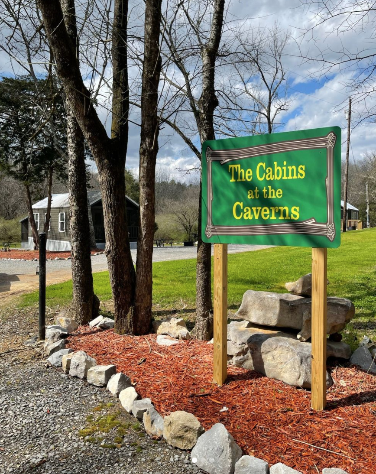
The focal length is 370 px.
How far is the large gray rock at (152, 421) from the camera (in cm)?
306.1
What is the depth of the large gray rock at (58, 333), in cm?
527.3
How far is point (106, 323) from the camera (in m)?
5.695
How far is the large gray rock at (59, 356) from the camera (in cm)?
457.4
